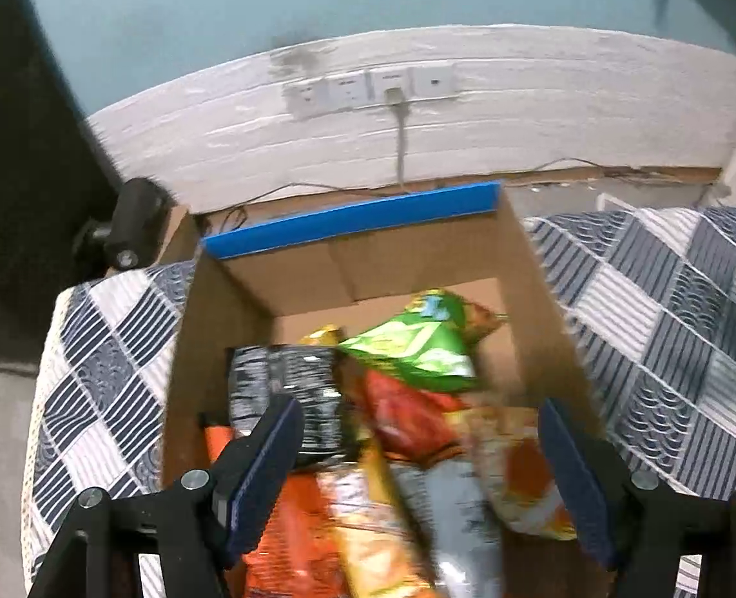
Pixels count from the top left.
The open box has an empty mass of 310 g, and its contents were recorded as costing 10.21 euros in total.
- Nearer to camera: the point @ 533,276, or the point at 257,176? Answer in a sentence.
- Of the point at 257,176 and the point @ 533,276, the one nearer the lens is the point @ 533,276.
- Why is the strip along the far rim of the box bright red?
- The strip along the far rim of the box is blue, not red.
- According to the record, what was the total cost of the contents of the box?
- 10.21 euros
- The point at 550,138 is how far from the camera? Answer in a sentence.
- The distance from the camera to the point at 550,138 is 79 cm.
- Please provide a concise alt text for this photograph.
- A robotic gripper is positioned over an open cardboard box containing colourful packaged items.
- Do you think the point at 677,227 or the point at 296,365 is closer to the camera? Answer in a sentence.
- In the depth comparison of the point at 677,227 and the point at 296,365, the closer one is the point at 296,365.
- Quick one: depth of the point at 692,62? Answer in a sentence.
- From where the picture was taken, the point at 692,62 is about 54 cm away.
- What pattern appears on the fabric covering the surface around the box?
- The fabric has a patchwork of dark and white diamonds, some filled with stripes or wavy scalloped lines.
